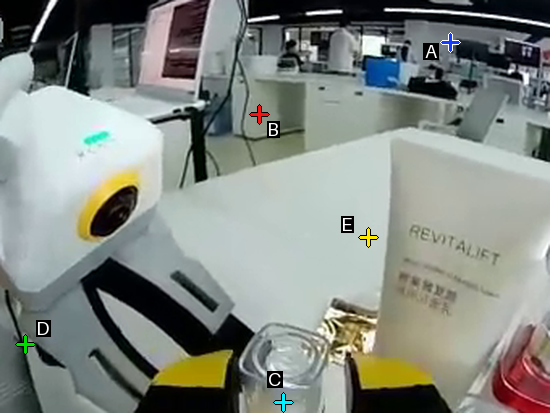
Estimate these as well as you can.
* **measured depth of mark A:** 464cm
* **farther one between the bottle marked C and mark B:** Mark B
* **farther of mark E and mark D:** Mark E
